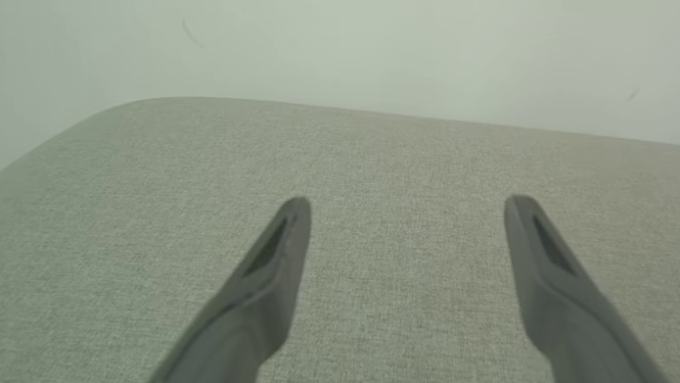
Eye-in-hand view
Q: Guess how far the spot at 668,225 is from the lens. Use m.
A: about 0.297 meters
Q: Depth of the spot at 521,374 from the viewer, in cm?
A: about 20.9 centimeters
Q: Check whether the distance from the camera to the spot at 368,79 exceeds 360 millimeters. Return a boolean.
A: true
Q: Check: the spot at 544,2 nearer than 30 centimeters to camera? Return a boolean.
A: false
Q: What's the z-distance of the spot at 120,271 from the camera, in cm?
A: about 27.9 centimeters
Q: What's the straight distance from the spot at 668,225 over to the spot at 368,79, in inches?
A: about 17.1 inches
